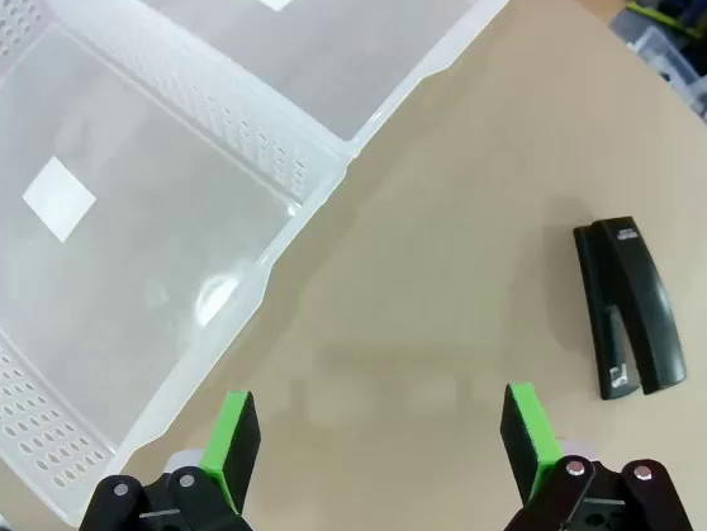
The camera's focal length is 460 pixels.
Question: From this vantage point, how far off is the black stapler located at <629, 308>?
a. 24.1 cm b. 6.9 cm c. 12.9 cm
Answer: a. 24.1 cm

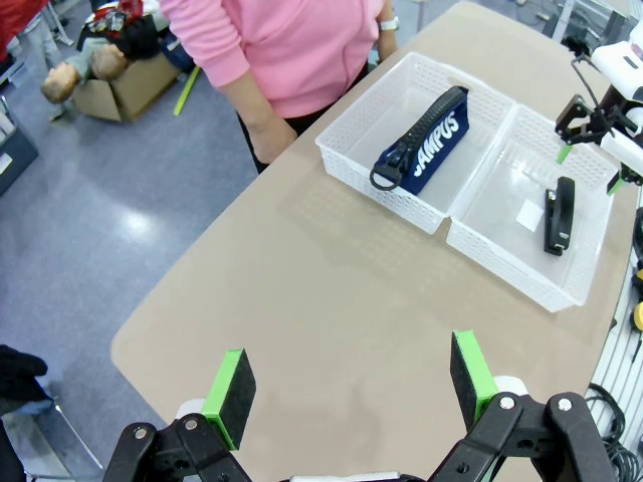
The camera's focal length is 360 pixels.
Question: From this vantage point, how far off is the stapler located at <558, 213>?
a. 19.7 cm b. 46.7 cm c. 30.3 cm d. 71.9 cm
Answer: b. 46.7 cm

